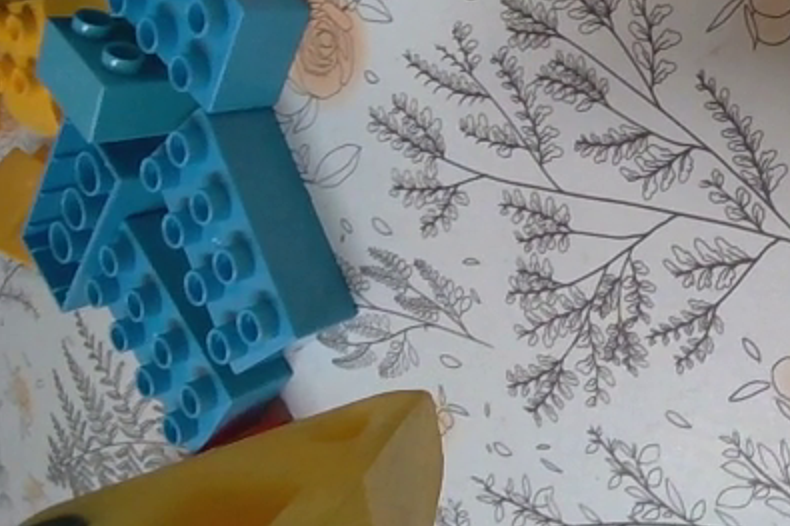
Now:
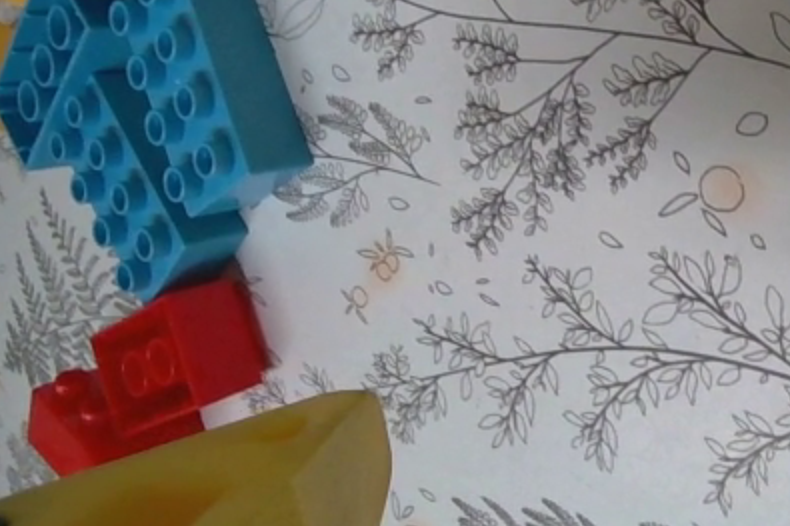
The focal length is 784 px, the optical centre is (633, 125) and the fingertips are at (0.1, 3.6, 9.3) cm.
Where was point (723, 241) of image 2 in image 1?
out of view
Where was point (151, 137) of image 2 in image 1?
[191, 297]
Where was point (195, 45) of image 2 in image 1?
[230, 205]
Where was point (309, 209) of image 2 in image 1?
[355, 357]
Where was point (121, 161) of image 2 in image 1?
[159, 309]
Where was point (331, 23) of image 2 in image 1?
[368, 175]
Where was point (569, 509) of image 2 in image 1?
out of view
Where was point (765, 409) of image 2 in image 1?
out of view
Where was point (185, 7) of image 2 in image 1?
[217, 165]
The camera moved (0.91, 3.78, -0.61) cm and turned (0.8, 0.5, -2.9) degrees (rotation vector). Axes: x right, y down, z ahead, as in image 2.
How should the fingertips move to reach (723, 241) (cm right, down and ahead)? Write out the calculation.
Same point in image 1: out of view, so can't triangulate
Estimated depth ≈ 14.8 cm
Right of the camera = (x - centre x) * depth / focal length = (723 - 633) * 14.8 / 784 = 1.7 cm
Down from the camera = (y - centre y) * depth / focal length = (241 - 125) * 14.8 / 784 = 2.2 cm
From the fingertips = (right, down, depth) - fingertips = (1.7, 2.2, 14.8) - (0.1, 3.6, 9.3) = (1.6, -1.4, 5.5) cm
Between the fingers? no
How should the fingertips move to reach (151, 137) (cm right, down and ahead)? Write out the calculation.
Same point in image 1: (191, 297)
Lens distortion: small
Without the rotation = (191, 297) rotated by (-0.8, -0.5, 2.9) degrees = (172, 286)
Parallax in y = 286 - 137 = 149 px
Pixels from centre = 286 - 125 = 161 px
Depth = (focal length * move down - pixels from centre * move ahead) / parallax = (784 * 3.78 - 161 * (-0.61)) / 149 = (2963.52 - (-98.21)) / 149 = 3061.73 / 149 = 20.5 cm
Right of the camera ≈ -12.8 cm
Down from the camera ≈ 0.3 cm
From the fingertips = (right, down, depth) - fingertips = (-12.8, 0.3, 20.5) - (0.1, 3.6, 9.3) = (-12.9, -3.3, 11.2) cm
Between the fingers? no
